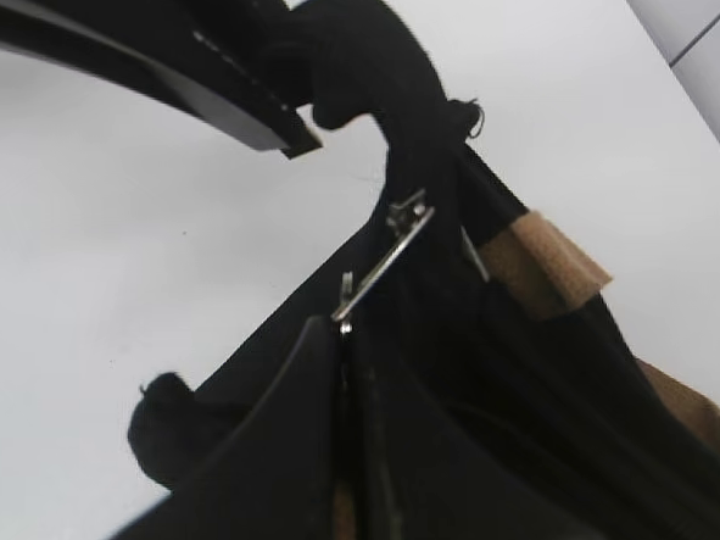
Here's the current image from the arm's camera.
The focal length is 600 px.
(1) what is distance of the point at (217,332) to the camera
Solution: Approximately 31.9 cm
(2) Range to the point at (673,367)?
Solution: Approximately 34.5 cm
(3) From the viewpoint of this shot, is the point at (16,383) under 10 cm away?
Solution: Nope
